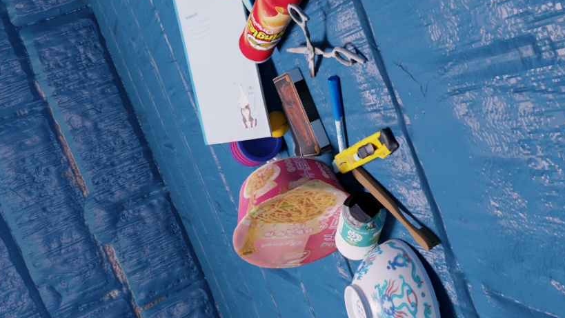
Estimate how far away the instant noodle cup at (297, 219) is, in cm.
86.3
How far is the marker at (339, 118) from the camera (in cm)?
79.0
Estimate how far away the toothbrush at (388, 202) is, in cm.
74.1
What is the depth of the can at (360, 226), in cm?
80.3
